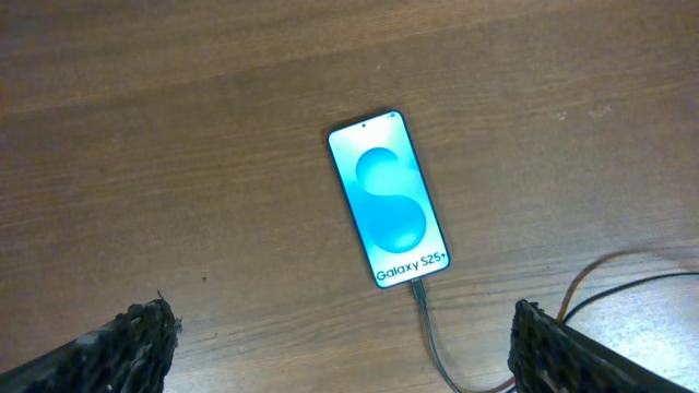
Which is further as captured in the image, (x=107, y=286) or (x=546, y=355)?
(x=107, y=286)

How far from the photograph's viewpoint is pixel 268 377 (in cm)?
35.2

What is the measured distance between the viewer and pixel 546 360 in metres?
0.080

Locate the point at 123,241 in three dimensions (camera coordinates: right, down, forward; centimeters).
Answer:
(-22.4, 4.4, 34.8)

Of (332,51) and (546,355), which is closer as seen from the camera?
(546,355)

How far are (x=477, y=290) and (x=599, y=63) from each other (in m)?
0.252

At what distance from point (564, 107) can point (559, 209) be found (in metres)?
0.099

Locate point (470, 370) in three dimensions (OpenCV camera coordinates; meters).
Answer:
(0.119, 0.173, 0.351)

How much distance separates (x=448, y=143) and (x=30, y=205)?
0.416m

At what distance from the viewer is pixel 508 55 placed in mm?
342

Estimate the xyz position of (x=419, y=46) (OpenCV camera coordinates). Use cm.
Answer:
(6.7, -14.6, 34.2)

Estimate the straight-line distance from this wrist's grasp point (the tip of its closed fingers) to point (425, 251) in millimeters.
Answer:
255

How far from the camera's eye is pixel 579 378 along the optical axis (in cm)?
6.9

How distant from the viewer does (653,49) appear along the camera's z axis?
0.342 metres

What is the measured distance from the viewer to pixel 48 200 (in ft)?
1.137

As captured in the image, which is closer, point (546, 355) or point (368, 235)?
point (546, 355)

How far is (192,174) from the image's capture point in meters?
0.346

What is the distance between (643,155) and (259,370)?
1.429ft

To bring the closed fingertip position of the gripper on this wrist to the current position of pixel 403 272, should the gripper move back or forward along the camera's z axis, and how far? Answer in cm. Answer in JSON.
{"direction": "forward", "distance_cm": 24.5}

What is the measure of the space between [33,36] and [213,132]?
197mm

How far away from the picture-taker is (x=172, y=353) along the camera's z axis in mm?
95

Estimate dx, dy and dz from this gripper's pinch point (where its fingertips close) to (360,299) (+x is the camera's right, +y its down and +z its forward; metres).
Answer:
(0.011, 0.067, 0.254)

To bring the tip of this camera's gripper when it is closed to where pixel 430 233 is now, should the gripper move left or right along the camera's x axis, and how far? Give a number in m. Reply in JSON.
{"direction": "right", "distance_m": 0.078}

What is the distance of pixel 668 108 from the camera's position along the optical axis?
1.127 ft

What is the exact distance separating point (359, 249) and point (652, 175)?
0.297m
